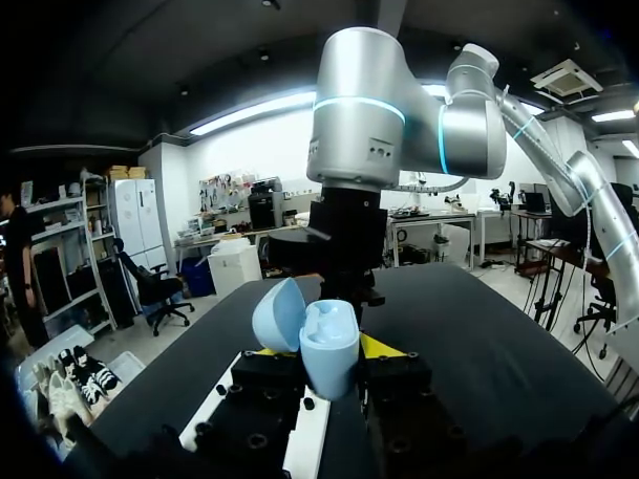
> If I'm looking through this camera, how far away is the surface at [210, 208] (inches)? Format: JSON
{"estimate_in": 134.3}
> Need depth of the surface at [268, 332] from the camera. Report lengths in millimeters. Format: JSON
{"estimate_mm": 88}
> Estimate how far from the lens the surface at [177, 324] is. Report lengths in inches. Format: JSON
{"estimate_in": 77.0}
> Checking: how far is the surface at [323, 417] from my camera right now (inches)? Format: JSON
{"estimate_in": 7.0}
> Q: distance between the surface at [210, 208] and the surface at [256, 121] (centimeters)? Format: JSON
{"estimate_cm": 161.9}
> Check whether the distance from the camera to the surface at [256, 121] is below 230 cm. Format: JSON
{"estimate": false}
